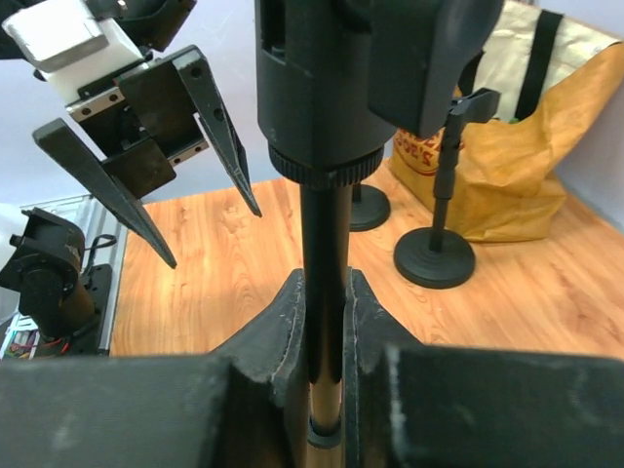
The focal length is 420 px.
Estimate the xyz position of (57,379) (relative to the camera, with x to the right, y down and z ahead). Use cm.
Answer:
(-2.0, 1.2, 3.4)

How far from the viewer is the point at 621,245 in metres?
0.56

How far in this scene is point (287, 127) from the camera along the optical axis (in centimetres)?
7.7

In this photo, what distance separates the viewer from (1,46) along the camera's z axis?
0.31 metres

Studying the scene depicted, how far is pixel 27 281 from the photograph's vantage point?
16.98 inches

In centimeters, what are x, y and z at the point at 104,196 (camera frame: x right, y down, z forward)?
(-14.3, -2.6, 29.3)

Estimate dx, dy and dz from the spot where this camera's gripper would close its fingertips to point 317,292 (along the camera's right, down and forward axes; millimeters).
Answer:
(2, -3, -46)

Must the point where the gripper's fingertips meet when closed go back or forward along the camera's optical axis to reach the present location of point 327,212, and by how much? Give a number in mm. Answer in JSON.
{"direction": "back", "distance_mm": 61}

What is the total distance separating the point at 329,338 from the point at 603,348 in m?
0.47

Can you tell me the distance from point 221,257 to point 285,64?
559mm

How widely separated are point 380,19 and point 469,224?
56.4cm

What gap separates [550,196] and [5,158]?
0.83 metres

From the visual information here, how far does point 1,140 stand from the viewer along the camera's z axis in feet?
2.19

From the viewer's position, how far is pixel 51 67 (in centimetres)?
24.2

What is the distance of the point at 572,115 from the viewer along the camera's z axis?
1.713ft

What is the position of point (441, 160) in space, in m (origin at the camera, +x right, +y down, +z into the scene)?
(0.146, -0.083, 0.467)

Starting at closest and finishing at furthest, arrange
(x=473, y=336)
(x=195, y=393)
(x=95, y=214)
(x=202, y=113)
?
(x=195, y=393) → (x=202, y=113) → (x=473, y=336) → (x=95, y=214)

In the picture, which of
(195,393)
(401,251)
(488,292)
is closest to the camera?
(195,393)

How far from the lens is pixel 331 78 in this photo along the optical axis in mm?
67

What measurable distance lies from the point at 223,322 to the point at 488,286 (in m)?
0.34

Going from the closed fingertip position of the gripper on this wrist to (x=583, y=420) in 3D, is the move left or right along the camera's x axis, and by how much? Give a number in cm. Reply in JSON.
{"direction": "right", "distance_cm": 2.1}

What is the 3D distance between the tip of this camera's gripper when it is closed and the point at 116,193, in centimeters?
20.5

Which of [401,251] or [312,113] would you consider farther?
[401,251]

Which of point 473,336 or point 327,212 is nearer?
point 327,212

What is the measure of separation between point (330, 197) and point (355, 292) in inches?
1.53

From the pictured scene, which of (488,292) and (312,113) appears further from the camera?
(488,292)

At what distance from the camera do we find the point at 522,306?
498 mm
